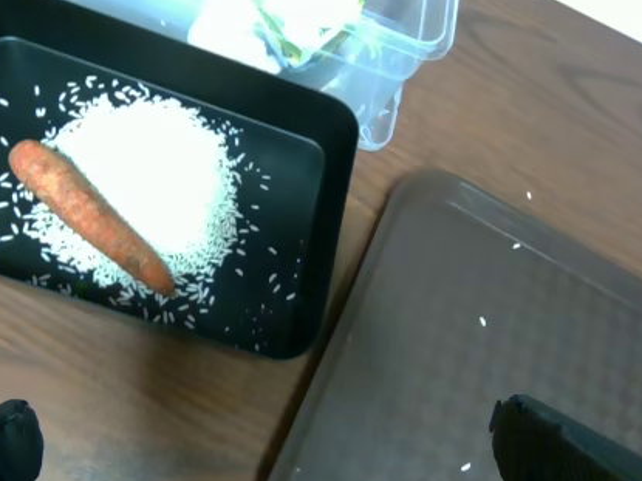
Which of the two, the orange carrot seen at x=92, y=217 or the yellow-green wrapper seen at x=307, y=22, is further from the camera? -> yellow-green wrapper
At what distance from the camera does pixel x=596, y=53 appear (millimetres)? Leave out the unit. -> 540
is pixel x=130, y=115 closer than 200 mm to the camera -> No
Tell me the distance from the viewpoint to pixel x=71, y=133. (Unit: millimetres) Leave out the unit. -> 319
Depth of pixel x=186, y=272 from the viewer (millimetres)? Leave out the unit. -> 305
